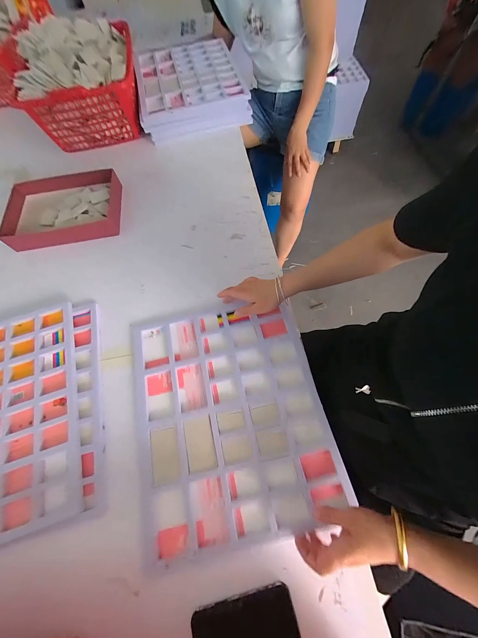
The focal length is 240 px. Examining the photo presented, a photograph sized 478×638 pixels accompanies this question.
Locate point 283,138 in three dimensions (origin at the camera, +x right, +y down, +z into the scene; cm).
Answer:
(19.1, -77.4, 102.2)

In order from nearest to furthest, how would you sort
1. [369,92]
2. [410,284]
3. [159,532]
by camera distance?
[159,532], [410,284], [369,92]

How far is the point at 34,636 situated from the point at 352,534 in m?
0.53

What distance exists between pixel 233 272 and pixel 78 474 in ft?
1.69

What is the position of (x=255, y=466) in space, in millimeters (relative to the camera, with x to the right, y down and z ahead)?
(29, 259, 419)

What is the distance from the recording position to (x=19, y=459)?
0.44 metres

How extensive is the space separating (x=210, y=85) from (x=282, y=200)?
45.9cm

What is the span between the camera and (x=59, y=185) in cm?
72.6

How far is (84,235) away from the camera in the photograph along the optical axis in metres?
0.65

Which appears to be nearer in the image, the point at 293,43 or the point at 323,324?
the point at 293,43

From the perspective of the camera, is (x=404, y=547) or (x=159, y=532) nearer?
(x=404, y=547)

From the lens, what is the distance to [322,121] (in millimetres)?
952

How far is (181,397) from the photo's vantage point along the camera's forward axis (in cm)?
48.0

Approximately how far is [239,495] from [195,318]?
1.133 ft

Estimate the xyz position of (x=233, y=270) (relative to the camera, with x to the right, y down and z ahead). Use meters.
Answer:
(-0.015, -0.123, 0.605)

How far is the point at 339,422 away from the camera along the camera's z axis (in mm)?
413

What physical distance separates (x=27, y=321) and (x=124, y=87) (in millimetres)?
715

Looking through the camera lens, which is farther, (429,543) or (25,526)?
(25,526)

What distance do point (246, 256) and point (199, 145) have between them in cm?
50.1

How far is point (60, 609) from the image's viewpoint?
1.300 feet

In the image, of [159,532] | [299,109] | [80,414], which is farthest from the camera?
[299,109]

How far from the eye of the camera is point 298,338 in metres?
0.51

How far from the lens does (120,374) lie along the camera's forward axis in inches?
20.09
